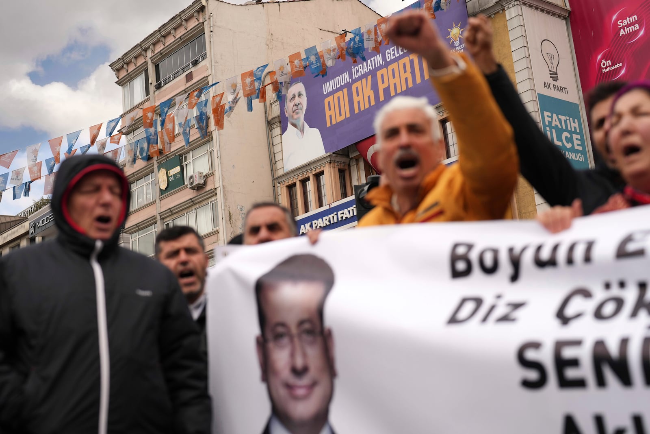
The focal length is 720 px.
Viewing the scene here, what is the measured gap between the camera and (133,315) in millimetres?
2561

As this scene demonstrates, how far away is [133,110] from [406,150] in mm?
28425

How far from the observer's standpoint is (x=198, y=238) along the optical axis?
13.6 feet

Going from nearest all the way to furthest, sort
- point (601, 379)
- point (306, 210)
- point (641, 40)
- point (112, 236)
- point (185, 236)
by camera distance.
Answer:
point (601, 379) < point (112, 236) < point (185, 236) < point (641, 40) < point (306, 210)

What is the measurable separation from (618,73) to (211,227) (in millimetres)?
14626

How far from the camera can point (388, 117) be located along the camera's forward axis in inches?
107

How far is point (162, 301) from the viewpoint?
2.68 metres

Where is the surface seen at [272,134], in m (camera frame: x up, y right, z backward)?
(2.89, -1.82, -24.95)

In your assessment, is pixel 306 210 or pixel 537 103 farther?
pixel 306 210

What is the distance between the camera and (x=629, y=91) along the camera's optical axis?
2479mm

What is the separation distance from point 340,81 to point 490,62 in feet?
61.8

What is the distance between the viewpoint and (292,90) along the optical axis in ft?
74.0

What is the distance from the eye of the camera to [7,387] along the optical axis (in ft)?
7.60

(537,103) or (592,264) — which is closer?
(592,264)

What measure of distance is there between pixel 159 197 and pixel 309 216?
8.48 metres

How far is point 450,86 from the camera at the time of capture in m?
2.26

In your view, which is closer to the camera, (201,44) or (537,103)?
(537,103)

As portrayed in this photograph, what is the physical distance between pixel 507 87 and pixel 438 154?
1.21 ft

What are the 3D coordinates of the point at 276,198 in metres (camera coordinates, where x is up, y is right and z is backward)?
(0.63, -1.65, -24.55)

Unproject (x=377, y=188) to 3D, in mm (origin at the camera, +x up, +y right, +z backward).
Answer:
(117, 215, -2951)

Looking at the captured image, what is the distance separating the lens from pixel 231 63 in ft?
85.3

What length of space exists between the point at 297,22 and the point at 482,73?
25.8 metres

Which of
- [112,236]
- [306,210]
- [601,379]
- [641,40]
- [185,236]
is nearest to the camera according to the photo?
[601,379]
